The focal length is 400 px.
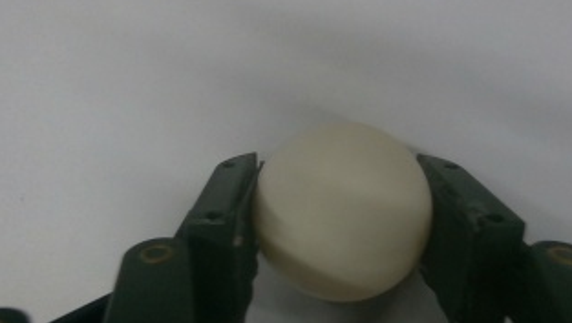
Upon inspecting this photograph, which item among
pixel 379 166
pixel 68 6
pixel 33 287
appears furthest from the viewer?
pixel 68 6

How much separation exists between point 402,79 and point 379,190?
69 millimetres

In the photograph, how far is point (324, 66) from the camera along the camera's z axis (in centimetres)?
12.5

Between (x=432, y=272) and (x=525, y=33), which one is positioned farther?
(x=525, y=33)

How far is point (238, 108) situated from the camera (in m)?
0.123

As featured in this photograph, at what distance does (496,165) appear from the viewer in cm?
11.3

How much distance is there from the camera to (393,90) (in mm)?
122

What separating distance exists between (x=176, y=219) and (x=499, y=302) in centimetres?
8.3

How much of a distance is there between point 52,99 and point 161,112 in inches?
1.42

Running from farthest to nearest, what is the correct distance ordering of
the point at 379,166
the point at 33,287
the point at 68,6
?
the point at 68,6 → the point at 33,287 → the point at 379,166

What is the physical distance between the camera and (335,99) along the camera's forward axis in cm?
12.2

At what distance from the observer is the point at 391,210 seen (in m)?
0.065

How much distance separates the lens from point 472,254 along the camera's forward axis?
67 mm

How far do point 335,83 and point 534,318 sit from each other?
0.083m

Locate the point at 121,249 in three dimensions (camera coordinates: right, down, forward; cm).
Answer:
(-4.6, 2.5, 11.2)

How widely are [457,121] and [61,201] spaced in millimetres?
120

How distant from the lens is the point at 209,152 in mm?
119

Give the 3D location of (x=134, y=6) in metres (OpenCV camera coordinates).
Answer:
(-0.051, -0.053, 0.136)

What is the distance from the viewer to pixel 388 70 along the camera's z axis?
0.124 metres

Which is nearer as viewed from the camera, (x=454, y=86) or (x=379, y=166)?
(x=379, y=166)

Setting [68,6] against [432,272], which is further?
[68,6]

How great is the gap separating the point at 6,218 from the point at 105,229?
0.030 m

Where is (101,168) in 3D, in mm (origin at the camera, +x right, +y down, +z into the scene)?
(-55, 2, 120)
